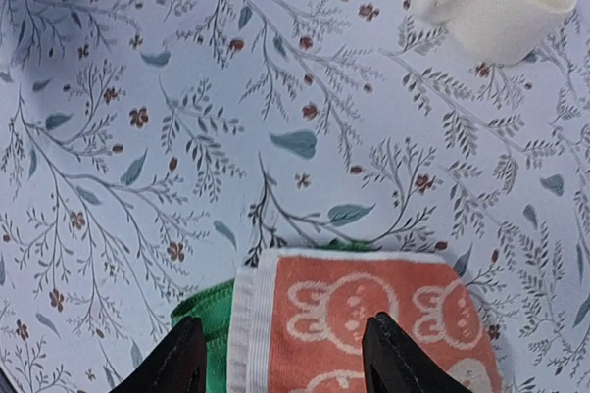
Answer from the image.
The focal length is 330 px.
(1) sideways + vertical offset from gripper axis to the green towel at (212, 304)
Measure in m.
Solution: Left: 0.046 m, then down: 0.088 m.
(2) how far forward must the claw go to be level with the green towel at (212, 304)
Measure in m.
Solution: 0.084 m.
